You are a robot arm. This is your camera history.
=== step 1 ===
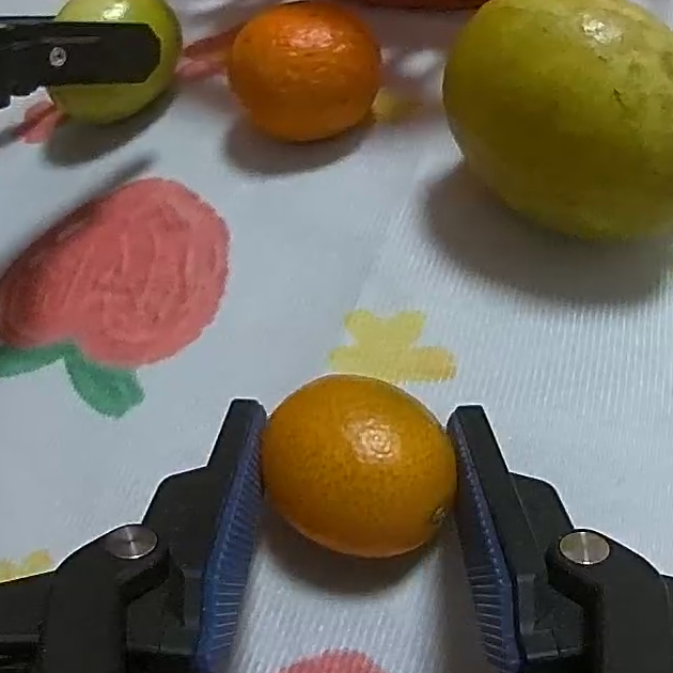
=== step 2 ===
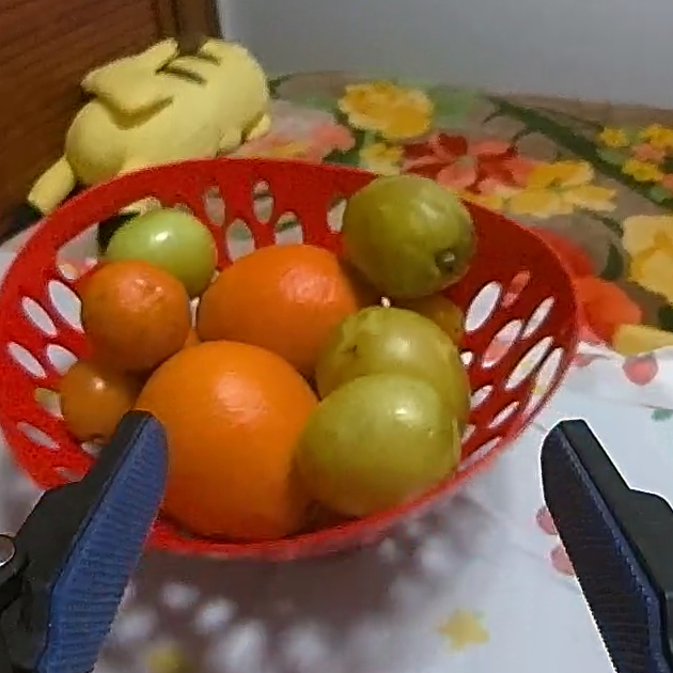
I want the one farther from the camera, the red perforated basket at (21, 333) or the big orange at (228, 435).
red perforated basket
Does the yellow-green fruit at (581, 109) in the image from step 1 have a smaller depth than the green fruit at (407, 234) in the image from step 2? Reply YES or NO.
YES
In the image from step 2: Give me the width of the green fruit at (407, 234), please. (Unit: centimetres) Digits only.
5.5
